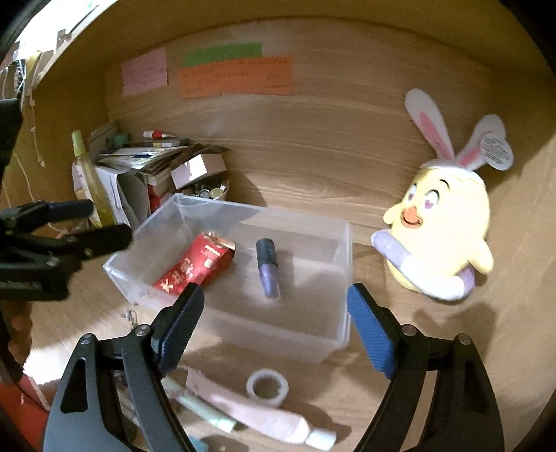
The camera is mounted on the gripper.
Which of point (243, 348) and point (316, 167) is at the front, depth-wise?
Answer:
point (243, 348)
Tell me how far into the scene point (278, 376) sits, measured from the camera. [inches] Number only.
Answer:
6.5
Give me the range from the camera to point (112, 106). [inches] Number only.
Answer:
13.9
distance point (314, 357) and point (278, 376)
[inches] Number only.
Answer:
1.6
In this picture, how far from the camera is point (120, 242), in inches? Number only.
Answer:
4.6
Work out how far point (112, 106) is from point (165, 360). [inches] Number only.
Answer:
23.2
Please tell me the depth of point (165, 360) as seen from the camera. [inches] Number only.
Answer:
2.4
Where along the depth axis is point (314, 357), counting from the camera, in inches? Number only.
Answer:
7.1
